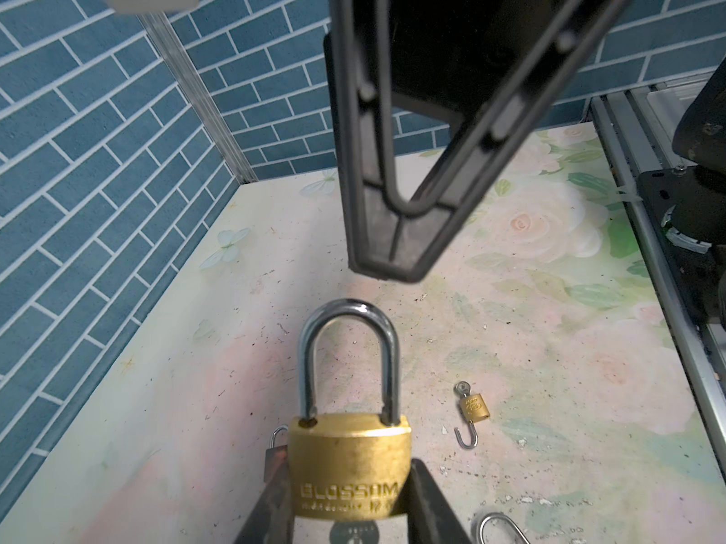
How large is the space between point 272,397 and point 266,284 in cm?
18.7

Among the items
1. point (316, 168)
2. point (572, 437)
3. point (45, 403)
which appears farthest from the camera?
point (316, 168)

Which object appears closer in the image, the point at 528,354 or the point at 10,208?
the point at 528,354

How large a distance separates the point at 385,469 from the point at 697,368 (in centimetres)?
31.9

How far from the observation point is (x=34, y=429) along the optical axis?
0.398 meters

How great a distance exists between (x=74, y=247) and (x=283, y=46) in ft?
1.573

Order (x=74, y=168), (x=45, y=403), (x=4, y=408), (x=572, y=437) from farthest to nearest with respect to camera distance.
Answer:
1. (x=74, y=168)
2. (x=45, y=403)
3. (x=4, y=408)
4. (x=572, y=437)

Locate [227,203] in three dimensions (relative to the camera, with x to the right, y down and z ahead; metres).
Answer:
(-0.337, -0.153, 0.749)

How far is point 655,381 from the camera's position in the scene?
259 millimetres

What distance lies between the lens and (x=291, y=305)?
0.438 m

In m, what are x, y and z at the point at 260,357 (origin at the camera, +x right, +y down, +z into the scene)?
(-0.138, 0.108, 0.393)

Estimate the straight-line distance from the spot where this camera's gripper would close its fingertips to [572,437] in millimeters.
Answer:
247

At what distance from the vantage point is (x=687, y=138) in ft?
0.908

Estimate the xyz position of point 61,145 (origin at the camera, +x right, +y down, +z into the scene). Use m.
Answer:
(-0.456, -0.178, 0.454)

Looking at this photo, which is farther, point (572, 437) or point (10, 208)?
point (10, 208)

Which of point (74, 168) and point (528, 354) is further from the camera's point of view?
point (74, 168)

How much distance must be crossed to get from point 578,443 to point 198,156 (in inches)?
31.06

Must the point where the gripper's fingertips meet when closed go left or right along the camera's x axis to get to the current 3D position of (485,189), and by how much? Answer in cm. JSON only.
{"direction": "right", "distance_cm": 3.0}

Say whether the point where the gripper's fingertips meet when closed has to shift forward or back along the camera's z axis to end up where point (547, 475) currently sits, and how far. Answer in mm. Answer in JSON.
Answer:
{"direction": "forward", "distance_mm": 146}

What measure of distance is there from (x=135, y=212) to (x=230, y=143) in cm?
28.0

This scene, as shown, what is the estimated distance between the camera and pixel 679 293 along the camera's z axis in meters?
0.298

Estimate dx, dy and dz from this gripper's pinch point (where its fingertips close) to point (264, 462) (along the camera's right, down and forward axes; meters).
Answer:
(-0.095, 0.122, 0.202)

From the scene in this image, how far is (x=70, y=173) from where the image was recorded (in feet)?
1.513

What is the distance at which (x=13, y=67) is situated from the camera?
0.415 m

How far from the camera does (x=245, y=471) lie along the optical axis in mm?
301

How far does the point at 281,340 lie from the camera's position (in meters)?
0.401

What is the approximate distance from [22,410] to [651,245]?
2.650 feet
